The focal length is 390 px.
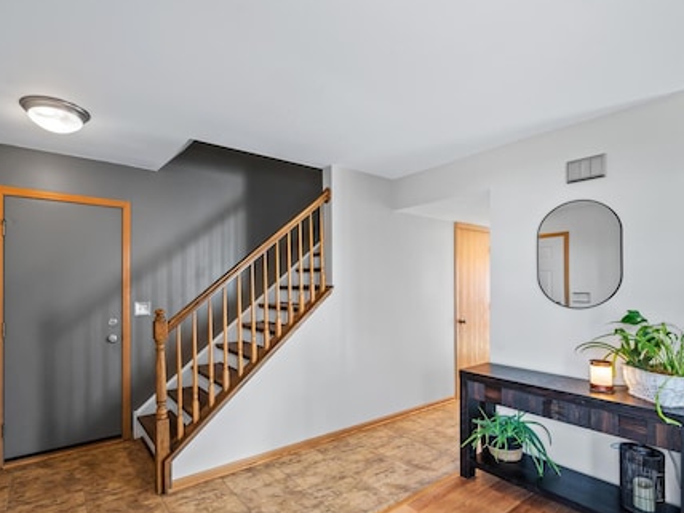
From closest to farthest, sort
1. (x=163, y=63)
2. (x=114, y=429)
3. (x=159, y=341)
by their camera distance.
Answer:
(x=163, y=63), (x=159, y=341), (x=114, y=429)

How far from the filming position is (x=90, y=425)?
2.88 m

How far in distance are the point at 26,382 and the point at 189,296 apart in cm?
142

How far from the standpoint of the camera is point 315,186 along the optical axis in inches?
182

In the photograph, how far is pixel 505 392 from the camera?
2.51m

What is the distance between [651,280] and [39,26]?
130 inches

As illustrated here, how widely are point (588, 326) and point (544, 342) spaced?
0.29 metres

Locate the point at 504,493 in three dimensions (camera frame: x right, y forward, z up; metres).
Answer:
(1.03, 2.54, -1.54)

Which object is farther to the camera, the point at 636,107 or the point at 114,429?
the point at 114,429

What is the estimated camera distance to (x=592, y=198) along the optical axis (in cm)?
266

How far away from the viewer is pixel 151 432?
271cm

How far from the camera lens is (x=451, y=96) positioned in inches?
91.8

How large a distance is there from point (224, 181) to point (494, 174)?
2466 mm

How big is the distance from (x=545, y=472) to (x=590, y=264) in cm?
136

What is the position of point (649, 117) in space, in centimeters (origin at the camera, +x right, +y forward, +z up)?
(172, 247, 77)

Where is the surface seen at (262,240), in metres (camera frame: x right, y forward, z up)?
(-0.89, 4.19, 0.16)

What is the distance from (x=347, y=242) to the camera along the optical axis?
11.6 feet

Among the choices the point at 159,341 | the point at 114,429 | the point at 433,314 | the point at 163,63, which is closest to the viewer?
the point at 163,63

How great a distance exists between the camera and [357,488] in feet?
8.16

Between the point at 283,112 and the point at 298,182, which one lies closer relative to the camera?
the point at 283,112

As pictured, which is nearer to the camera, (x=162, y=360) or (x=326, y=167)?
(x=162, y=360)

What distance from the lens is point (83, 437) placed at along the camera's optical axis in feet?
9.32

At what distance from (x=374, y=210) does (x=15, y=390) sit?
3.32 meters
